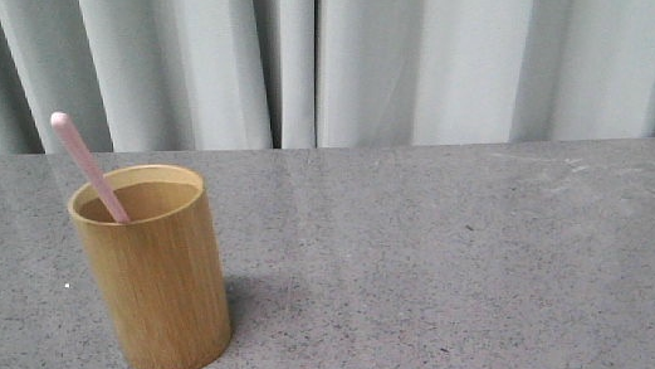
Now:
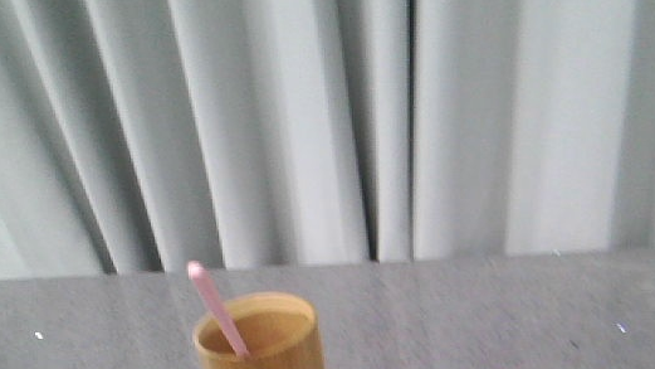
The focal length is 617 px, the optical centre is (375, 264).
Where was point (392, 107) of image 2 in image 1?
out of view
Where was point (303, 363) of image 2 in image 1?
[190, 229]
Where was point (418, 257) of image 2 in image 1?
[322, 145]
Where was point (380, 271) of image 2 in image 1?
[282, 158]
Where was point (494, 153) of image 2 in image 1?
[401, 36]
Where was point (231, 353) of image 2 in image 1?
[110, 220]
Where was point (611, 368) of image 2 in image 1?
[502, 248]
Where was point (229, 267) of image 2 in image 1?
[118, 151]
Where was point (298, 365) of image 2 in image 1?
[184, 231]
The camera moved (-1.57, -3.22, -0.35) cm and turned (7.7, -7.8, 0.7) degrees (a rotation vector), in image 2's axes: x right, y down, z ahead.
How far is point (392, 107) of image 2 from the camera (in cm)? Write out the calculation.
In image 1: out of view, so can't triangulate
Estimated depth ~ 68.7 cm
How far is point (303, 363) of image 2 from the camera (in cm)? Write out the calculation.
In image 1: (190, 229)
Lens distortion: small
Without the rotation = (190, 229) rotated by (-7.7, 7.8, -0.7) degrees = (278, 314)
Disparity in y = 314 - 363 = -49 px
Pixels from centre = 314 - 264 = 50 px
Depth = (focal length * move down - pixels from centre * move ahead) / disparity = (617 * (-3.22) - 50 * (-0.35)) / (-49) = (-1986.74 - (-17.5)) / (-49) = -1969.24 / (-49) = 40.2 cm
